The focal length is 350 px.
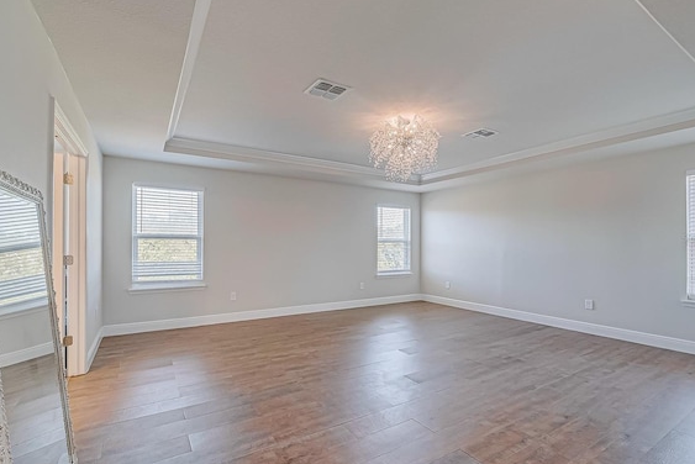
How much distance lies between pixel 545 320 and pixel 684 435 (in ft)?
10.7

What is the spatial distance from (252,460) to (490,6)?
291cm

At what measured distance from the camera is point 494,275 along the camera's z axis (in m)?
6.28

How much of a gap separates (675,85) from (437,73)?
2050 mm

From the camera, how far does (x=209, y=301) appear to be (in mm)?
5134

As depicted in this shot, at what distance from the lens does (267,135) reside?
424 cm

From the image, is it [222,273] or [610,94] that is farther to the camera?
[222,273]

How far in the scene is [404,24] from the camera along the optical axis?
7.10 ft

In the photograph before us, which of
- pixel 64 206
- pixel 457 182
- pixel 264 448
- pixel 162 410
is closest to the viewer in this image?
pixel 264 448

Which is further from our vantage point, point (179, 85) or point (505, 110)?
point (505, 110)

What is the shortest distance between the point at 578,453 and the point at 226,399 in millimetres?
2404

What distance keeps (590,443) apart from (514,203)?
4.35 m

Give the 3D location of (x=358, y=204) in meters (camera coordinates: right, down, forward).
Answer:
(0.20, -0.53, 6.78)

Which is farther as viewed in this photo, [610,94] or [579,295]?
[579,295]

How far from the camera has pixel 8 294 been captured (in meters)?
1.26

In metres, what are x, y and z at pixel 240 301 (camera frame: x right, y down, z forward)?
(-1.69, 1.10, 5.41)

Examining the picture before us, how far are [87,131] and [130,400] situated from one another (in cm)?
242

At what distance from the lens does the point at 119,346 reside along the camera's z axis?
3.96 m

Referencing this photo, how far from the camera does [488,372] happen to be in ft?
11.3

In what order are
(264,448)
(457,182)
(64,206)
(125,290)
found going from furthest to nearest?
(457,182) → (125,290) → (64,206) → (264,448)

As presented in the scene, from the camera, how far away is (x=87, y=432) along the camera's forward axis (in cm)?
217

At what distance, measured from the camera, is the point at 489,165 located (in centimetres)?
558

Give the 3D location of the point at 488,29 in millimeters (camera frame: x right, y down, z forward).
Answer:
(865, -1254, 2236)
